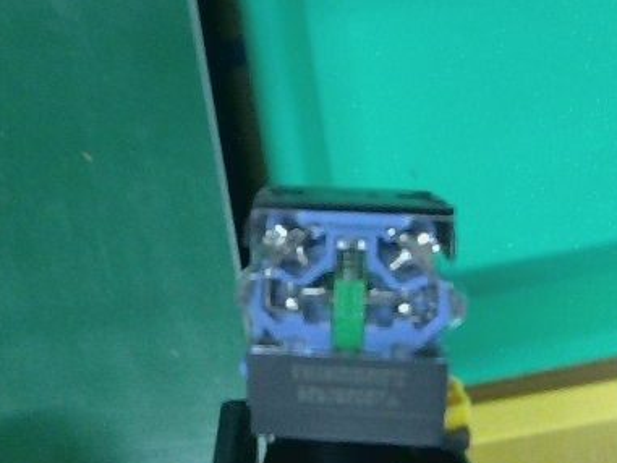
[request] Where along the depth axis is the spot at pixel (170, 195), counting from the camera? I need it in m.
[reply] approximately 0.183 m
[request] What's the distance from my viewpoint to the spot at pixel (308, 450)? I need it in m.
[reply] approximately 0.133 m
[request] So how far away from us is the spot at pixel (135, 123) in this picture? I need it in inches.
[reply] approximately 7.0 in
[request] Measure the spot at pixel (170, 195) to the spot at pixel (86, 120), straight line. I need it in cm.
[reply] approximately 2.7 cm
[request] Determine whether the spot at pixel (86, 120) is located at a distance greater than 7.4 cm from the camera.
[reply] yes
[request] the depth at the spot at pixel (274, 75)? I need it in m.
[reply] approximately 0.222 m
